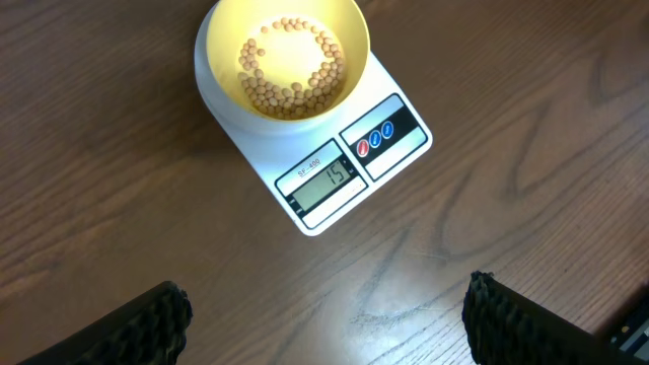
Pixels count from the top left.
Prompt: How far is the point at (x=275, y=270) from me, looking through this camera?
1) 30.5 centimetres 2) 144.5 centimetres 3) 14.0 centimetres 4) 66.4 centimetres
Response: 1

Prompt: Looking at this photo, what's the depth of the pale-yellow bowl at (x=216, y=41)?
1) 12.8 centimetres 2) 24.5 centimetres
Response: 2

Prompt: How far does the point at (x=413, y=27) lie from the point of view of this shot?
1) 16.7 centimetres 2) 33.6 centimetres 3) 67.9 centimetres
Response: 2

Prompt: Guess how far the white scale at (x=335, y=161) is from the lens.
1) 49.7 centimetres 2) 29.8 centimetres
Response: 2

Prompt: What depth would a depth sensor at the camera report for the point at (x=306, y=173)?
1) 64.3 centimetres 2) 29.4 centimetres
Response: 2

